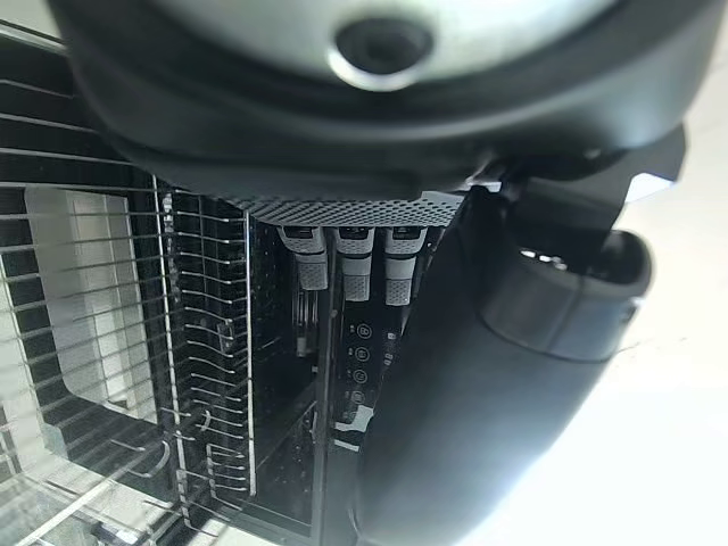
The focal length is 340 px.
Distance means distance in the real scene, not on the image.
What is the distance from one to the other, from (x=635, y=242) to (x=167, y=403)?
0.538 meters

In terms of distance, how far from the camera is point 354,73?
0.142 feet

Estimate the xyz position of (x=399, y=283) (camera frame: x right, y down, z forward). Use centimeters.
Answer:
(1.1, -0.2, 18.2)

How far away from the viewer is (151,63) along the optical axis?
4.3cm

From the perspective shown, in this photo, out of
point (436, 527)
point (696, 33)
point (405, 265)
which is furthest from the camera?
point (405, 265)

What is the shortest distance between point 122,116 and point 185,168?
0.010m

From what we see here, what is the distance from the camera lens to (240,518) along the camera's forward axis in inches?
18.87

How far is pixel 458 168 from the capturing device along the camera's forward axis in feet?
0.182

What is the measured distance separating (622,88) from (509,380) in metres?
0.049

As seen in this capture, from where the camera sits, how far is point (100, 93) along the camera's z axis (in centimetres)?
4.7

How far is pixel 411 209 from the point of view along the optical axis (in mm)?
110

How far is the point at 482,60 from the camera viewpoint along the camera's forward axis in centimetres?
4.1

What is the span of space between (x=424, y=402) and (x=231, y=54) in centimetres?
6.8

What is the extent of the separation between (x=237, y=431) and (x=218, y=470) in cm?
7.1

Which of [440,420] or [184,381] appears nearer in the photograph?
[440,420]

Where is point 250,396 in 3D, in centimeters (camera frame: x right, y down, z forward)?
(-16.7, 14.2, 45.0)

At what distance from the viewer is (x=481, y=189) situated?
0.202 ft

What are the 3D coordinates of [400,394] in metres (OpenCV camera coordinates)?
(0.005, 0.025, 0.080)

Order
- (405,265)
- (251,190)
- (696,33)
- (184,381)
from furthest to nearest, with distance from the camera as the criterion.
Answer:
(184,381), (405,265), (251,190), (696,33)

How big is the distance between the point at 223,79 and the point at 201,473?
56.8 cm

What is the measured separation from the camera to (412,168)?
55 millimetres

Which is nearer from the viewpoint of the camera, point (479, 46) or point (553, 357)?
point (479, 46)

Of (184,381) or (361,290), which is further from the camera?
(184,381)
